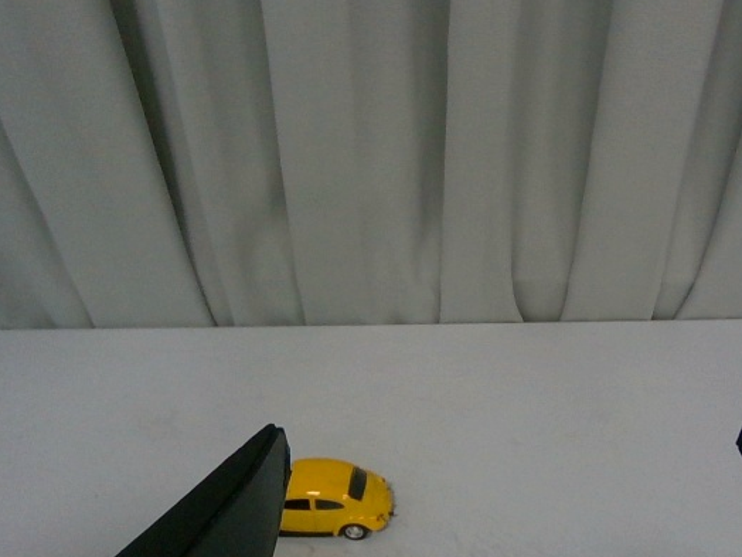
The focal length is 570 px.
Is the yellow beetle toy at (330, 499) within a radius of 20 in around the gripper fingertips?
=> Yes
